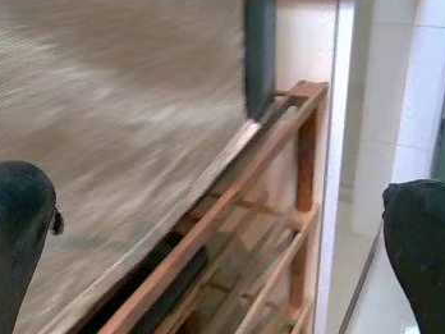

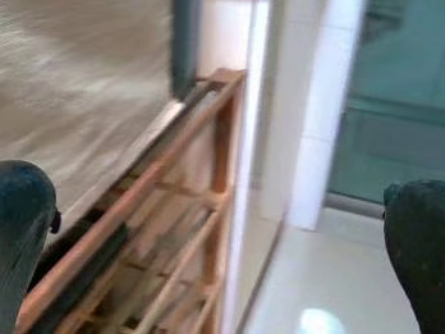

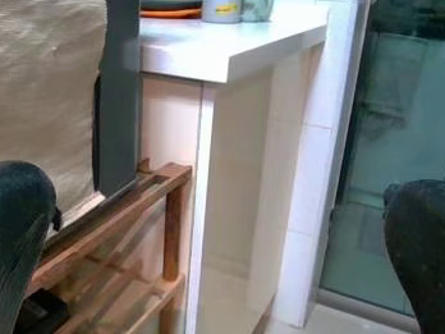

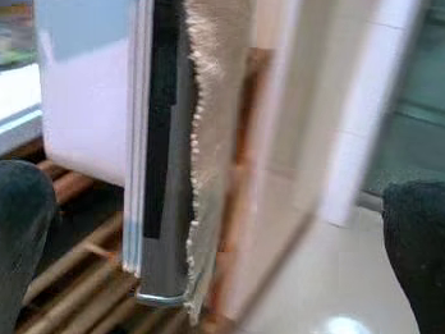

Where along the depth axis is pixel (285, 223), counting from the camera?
110.9 centimeters.
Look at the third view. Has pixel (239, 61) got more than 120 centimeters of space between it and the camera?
No.
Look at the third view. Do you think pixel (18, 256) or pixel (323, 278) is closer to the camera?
Pixel (18, 256).
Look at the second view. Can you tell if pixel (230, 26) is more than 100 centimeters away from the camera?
No.
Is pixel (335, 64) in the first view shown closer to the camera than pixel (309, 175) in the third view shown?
Yes.
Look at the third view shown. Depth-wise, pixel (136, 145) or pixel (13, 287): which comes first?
Pixel (13, 287).
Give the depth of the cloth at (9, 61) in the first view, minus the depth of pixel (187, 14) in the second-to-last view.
-77.8 centimeters.
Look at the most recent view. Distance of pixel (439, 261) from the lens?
8.5 centimeters.
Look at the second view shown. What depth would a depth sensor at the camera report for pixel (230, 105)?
69.8 centimeters.
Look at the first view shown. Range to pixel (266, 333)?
75.2 centimeters.
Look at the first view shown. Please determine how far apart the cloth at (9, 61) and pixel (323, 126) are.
51.6 centimeters.
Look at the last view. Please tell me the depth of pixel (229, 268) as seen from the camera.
93.3 centimeters.
